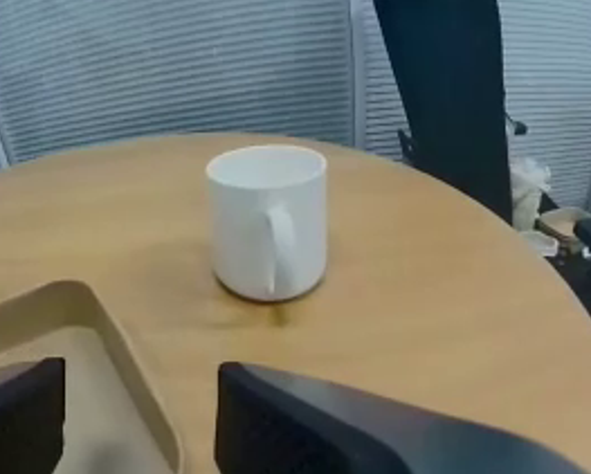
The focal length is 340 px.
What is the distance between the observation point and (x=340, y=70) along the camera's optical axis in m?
0.875

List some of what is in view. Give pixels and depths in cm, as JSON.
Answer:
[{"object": "container", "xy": [115, 439], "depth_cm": 14.3}]

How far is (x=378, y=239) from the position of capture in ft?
1.035

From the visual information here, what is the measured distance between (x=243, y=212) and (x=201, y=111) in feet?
2.437

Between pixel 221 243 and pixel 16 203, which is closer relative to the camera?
pixel 221 243

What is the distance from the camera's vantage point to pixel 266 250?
219mm

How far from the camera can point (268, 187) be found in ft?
0.654

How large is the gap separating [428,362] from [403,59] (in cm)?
69.3

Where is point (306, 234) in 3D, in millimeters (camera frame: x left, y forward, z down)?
(-7, 223, -1)

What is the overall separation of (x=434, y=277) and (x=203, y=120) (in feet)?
2.485

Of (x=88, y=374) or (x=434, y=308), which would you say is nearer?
(x=88, y=374)

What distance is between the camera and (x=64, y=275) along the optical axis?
25.0 cm

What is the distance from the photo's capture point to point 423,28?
0.545 m

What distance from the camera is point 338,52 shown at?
2.784 feet

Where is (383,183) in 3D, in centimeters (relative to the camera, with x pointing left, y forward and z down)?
(-10.3, 41.8, -6.1)

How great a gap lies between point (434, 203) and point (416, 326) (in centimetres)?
18.1

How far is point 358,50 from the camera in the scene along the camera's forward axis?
0.847 metres

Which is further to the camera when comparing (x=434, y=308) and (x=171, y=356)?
(x=434, y=308)
